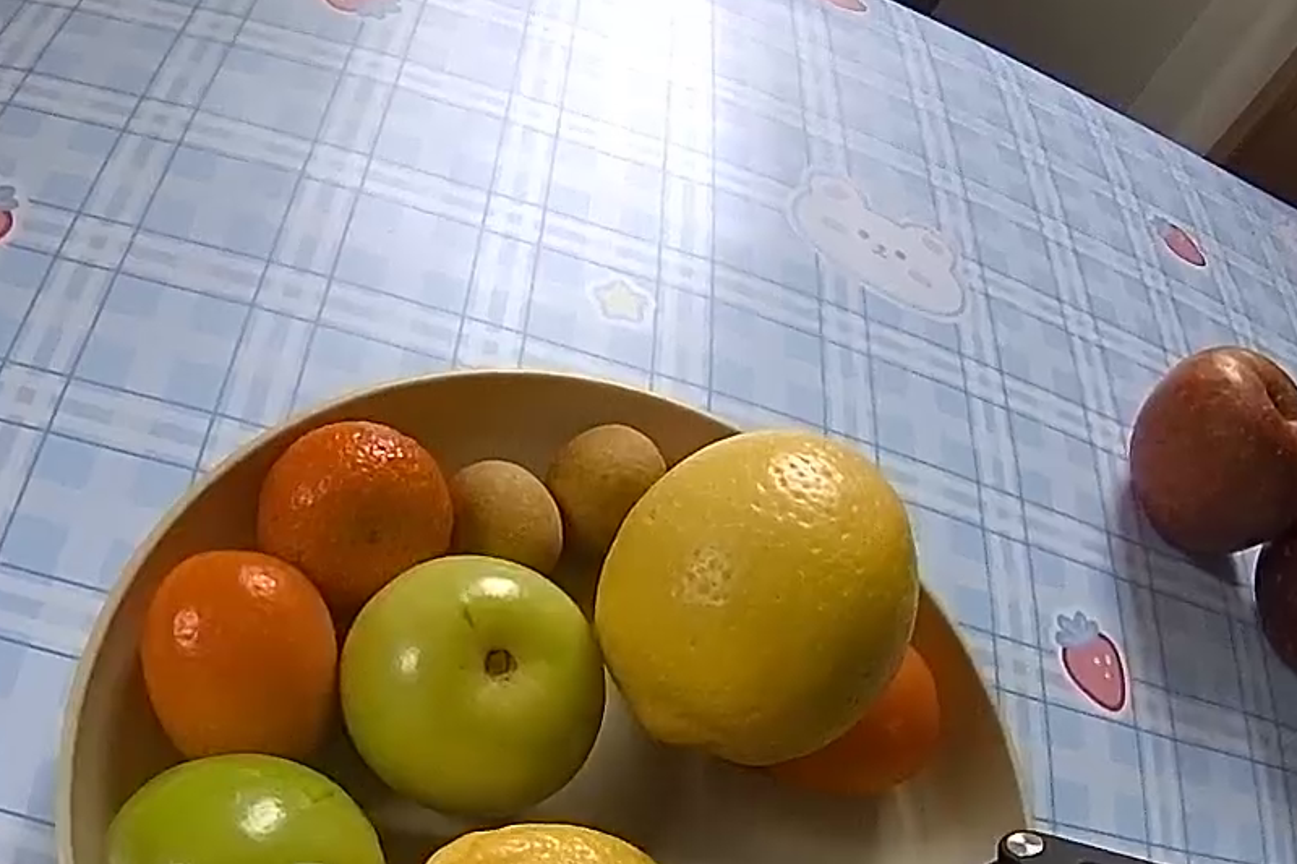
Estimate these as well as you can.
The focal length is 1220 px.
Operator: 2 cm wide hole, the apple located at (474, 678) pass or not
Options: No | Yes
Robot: No
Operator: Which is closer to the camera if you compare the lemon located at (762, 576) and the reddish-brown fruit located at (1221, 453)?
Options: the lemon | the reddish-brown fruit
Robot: the lemon
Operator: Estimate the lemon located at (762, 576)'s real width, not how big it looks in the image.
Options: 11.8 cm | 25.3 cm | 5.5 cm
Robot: 5.5 cm
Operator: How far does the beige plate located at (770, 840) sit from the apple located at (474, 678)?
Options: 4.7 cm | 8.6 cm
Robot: 8.6 cm
